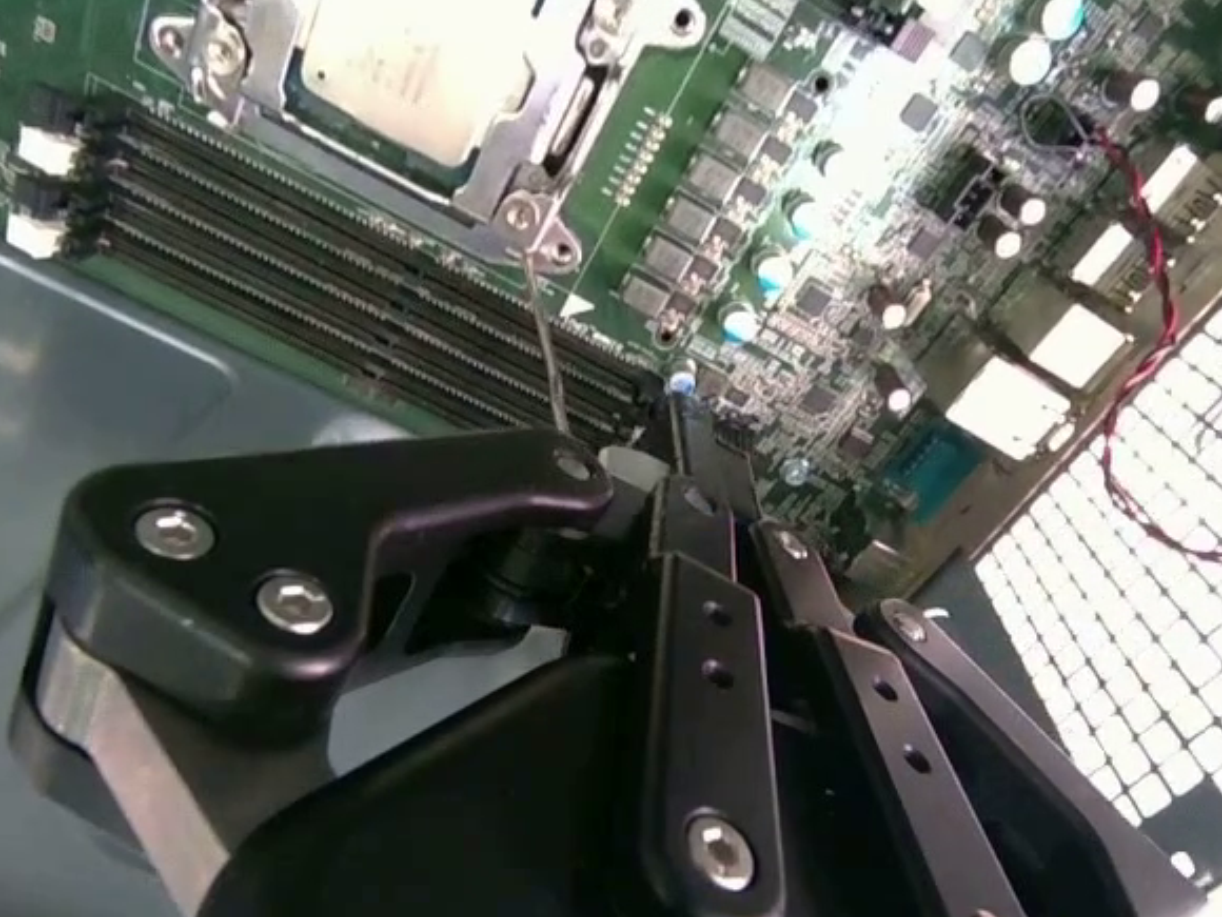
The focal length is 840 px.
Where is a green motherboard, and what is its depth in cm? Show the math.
Position in the image: (770, 197)
Edge pixels: (87, 276), (1130, 276)
Apparent span = 1130 - 87 = 1043 px
Physical span ≈ 24.9 cm
Distance = focal length * physical span / apparent span = 840 * 24.9 / 1043 = 20.1 cm
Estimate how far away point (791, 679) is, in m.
0.102
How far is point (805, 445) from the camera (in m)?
0.227
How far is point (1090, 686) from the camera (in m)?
0.154
